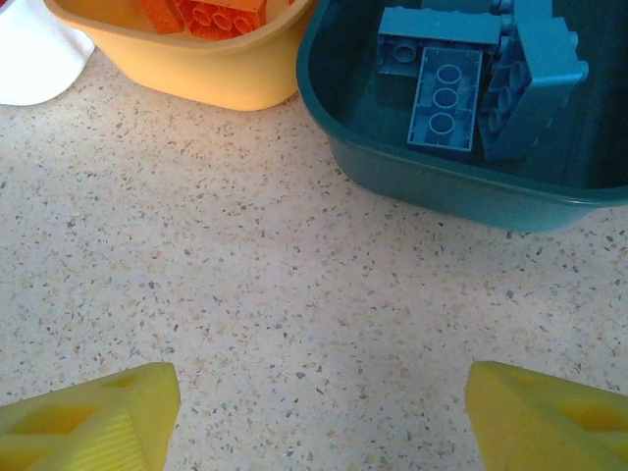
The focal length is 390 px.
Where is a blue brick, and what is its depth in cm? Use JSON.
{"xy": [540, 71], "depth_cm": 15.2}
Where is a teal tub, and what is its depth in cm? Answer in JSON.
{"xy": [574, 174], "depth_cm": 20.0}
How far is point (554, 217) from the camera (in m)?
0.163
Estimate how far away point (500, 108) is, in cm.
18.8
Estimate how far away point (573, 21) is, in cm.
23.2
